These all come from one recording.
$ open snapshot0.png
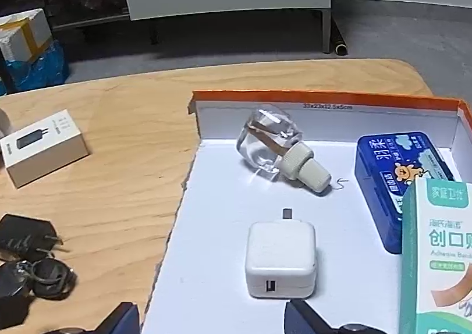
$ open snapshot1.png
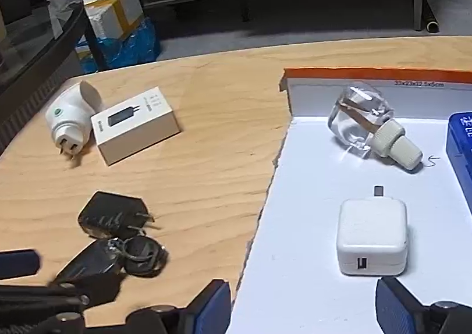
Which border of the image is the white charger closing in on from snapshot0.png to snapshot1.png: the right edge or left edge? right edge
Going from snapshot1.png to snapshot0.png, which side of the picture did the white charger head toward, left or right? left
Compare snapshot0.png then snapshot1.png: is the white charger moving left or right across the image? right
